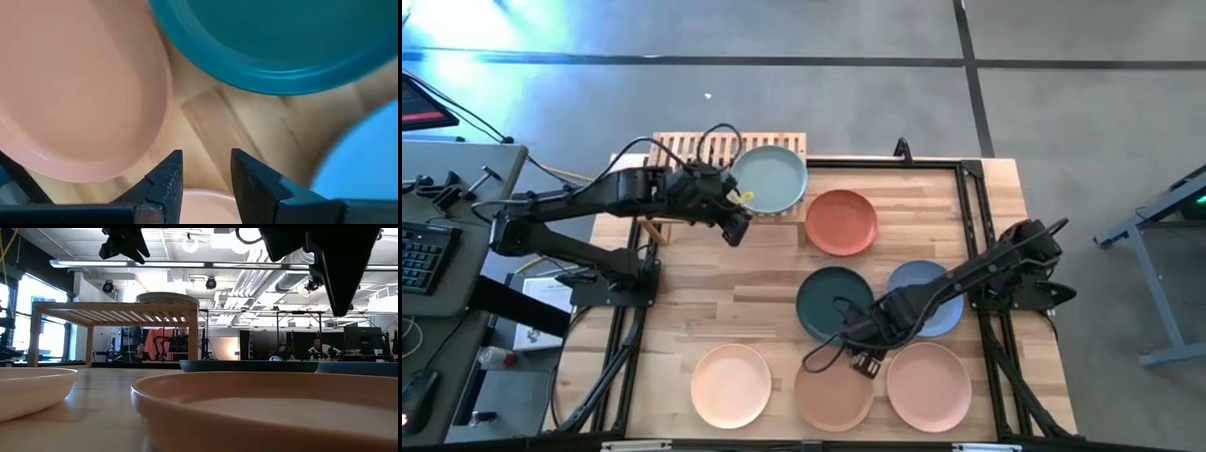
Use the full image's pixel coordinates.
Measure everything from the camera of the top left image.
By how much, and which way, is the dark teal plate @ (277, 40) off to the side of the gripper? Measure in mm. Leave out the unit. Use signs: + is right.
55
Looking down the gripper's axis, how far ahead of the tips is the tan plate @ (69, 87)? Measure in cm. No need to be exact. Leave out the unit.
10
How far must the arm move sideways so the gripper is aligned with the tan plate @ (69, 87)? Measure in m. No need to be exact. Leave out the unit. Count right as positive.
-0.12
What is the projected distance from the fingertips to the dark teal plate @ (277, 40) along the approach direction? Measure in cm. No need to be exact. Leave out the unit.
7
